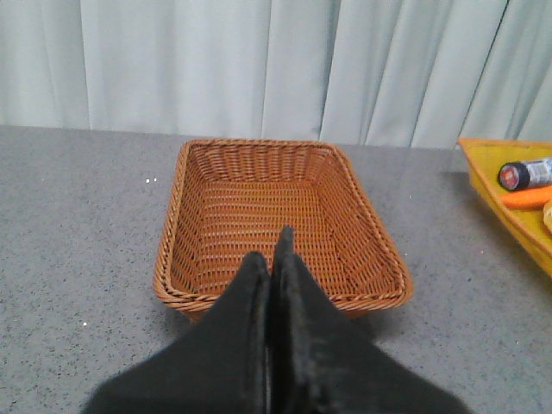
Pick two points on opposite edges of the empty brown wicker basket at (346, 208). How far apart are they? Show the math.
Real span ≈ 24.5 cm
Edges: (163, 230), (381, 222)
Span in pixels = sqrt((381 - 163)^2 + (230 - 222)^2) = 218 px
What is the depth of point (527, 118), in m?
0.85
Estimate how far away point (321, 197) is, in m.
0.62
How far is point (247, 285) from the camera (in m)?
0.10
